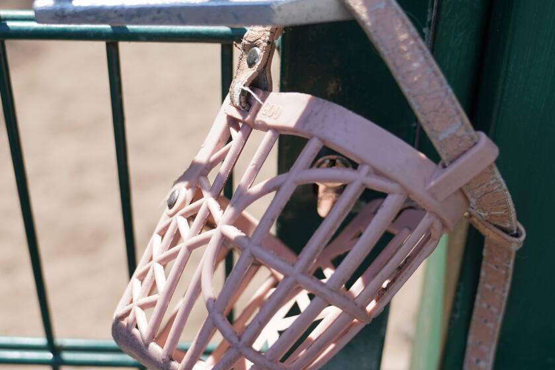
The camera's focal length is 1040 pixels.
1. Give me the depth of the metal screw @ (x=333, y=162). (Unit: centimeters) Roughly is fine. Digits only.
42
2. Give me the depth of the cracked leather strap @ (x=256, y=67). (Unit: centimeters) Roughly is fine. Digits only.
38
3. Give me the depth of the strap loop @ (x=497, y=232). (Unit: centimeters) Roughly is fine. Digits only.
39
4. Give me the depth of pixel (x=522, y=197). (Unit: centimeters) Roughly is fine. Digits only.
45
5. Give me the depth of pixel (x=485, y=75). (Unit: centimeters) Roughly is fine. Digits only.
43
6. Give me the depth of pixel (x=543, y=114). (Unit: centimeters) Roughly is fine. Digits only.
43
